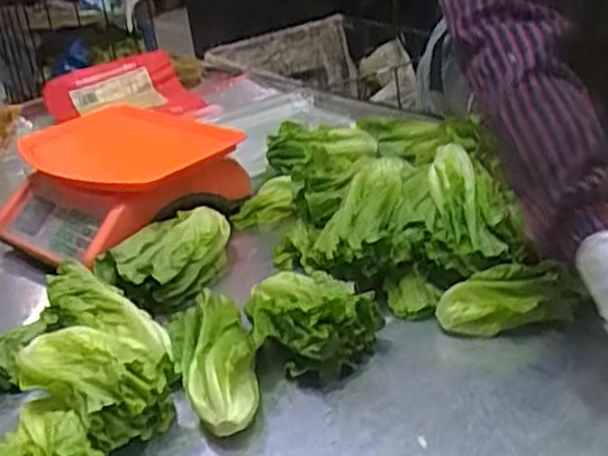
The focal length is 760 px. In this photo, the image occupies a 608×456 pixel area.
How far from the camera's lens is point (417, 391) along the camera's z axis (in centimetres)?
74.1

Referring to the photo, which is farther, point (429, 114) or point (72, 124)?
point (429, 114)

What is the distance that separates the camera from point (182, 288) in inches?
35.33

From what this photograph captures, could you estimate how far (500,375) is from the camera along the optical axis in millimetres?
751

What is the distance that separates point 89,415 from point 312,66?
7.394 ft

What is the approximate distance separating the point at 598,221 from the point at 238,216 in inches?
23.59

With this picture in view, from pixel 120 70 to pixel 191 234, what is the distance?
2.659 ft

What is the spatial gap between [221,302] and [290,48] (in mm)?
1996

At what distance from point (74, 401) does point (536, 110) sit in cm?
48.5

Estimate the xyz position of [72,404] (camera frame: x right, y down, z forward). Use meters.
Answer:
(-0.207, 0.158, 0.678)

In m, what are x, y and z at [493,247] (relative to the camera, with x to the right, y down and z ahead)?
(0.204, 0.021, 0.817)

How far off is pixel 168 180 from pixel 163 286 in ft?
0.60

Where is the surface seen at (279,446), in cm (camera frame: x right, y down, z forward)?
(-2.3, 20.1, 69.7)

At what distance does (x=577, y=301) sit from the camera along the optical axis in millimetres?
799

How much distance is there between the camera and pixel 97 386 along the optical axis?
2.205 feet

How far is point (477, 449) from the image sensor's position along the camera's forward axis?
0.66 metres

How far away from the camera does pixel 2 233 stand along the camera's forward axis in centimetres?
108.6

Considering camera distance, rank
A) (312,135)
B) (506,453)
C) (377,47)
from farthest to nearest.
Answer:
(377,47), (312,135), (506,453)

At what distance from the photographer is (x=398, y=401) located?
729 millimetres

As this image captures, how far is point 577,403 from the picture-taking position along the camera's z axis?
0.71 metres

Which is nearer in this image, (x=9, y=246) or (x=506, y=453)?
(x=506, y=453)

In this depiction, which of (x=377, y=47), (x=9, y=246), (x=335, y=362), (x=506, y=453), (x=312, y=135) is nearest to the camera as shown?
(x=506, y=453)
